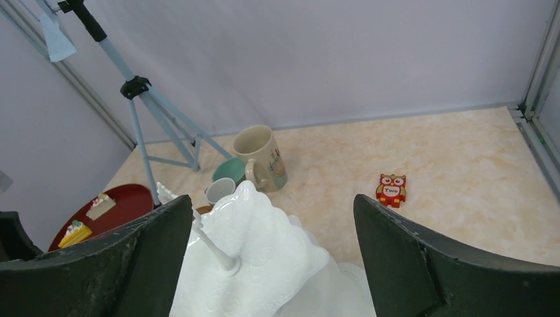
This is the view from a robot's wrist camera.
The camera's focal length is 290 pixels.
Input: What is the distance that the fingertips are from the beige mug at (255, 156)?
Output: 17.1 inches away.
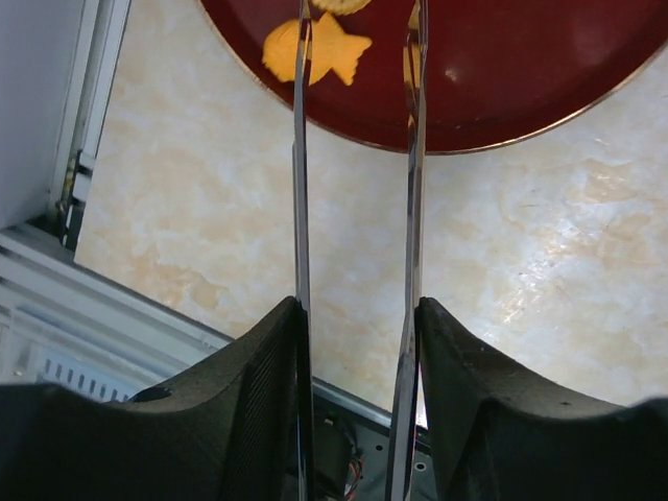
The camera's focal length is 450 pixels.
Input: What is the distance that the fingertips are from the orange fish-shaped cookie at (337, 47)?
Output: 7.1 inches away.
